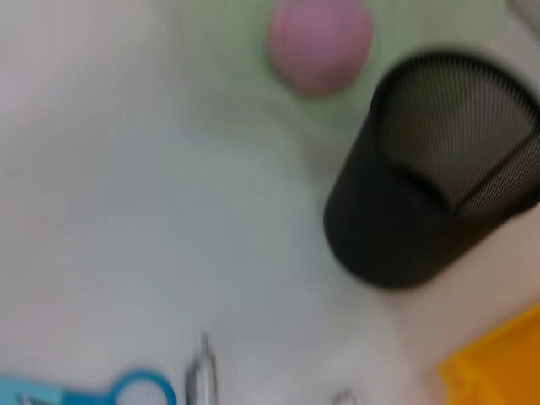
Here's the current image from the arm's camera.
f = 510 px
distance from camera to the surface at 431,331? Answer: 0.288m
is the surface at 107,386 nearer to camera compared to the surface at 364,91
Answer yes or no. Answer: yes
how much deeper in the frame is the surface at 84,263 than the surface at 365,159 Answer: 0.061m
